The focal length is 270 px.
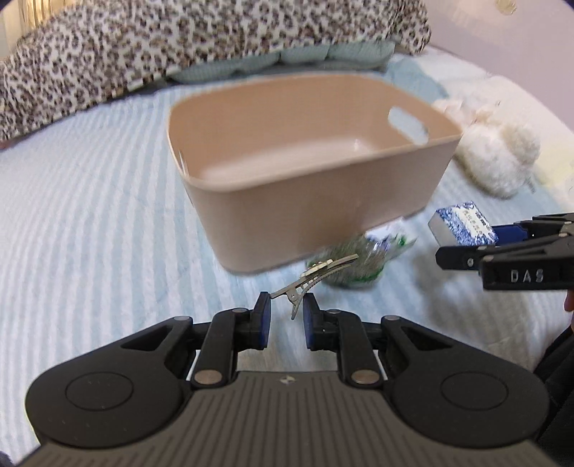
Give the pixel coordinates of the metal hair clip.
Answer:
(316, 275)

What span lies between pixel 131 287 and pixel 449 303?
31.3 cm

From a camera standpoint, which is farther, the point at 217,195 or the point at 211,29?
the point at 211,29

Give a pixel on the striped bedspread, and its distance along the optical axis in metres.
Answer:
(90, 216), 0.271 metres

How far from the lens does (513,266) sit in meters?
0.114

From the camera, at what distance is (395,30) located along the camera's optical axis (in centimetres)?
62.2

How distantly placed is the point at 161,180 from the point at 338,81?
280 mm

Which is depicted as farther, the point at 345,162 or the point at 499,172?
the point at 499,172

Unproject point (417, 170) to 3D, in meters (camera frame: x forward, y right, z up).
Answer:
(0.222, 0.119, 0.058)

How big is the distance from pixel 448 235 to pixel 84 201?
41.3cm

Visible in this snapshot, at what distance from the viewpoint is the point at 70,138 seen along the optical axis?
15.94 inches

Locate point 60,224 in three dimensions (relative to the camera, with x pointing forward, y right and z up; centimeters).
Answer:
(25.6, -29.9, 1.2)

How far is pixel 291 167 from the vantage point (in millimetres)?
356

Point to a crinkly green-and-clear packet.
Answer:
[353,264]

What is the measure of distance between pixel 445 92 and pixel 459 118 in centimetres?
32.1

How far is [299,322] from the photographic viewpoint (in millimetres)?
215

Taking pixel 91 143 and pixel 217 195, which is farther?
pixel 91 143

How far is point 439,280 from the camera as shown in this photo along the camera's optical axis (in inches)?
9.72

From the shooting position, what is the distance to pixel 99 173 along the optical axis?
323mm

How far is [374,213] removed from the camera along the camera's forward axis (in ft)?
0.810
